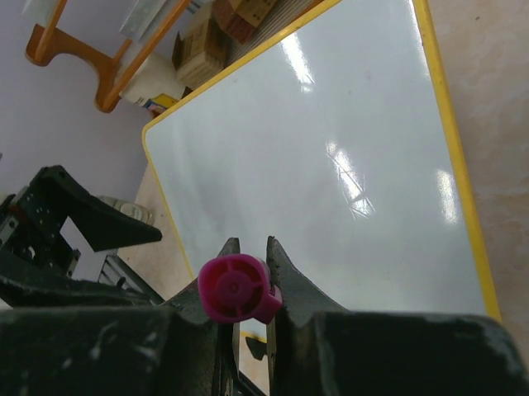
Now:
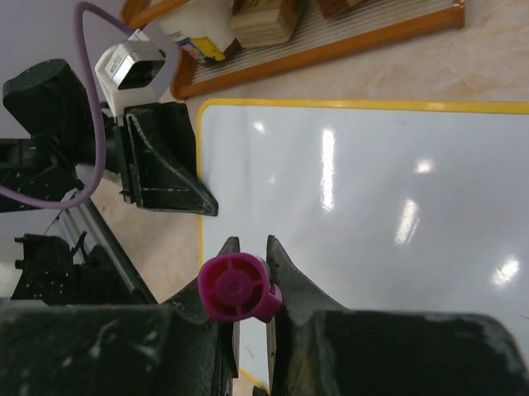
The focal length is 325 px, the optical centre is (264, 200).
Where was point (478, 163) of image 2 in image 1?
[276, 82]
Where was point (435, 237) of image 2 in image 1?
[281, 144]
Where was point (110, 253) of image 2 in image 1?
[139, 290]
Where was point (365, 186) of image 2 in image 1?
[237, 133]
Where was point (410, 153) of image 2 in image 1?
[246, 96]
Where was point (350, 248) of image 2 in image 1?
[249, 183]
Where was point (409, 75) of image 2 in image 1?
hidden
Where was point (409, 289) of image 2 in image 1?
[288, 192]
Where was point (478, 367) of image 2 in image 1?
on the gripper
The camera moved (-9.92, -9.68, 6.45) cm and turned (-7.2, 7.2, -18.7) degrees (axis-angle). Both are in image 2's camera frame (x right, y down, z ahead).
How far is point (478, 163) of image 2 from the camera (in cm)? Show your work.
Match in image 1: (276, 82)
Lens distortion: small
Corrected for the turn = (276, 82) rotated by (7.2, -7.2, 18.7) degrees = (281, 39)
Shift in x = 281 − 478 = -197 px
Pixels from centre = 281 − 264 = 17 px
Depth = (focal length × move right − pixels from centre × move ahead) / shift = (325 × (-9.92) − 17 × 6.45) / (-197) = (-3224 − 109.65) / (-197) = -3333.65 / (-197) = 16.9 cm
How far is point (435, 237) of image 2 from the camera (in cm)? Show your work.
Match in image 1: (281, 144)
Lens distortion: small
Corrected for the turn = (281, 144) rotated by (7.2, -7.2, 18.7) degrees = (265, 104)
Shift in x = 265 − 435 = -170 px
Pixels from centre = 265 − 264 = 1 px
Depth = (focal length × move right − pixels from centre × move ahead) / shift = (325 × (-9.92) − 1 × 6.45) / (-170) = (-3224 − 6.45) / (-170) = -3230.45 / (-170) = 19.0 cm
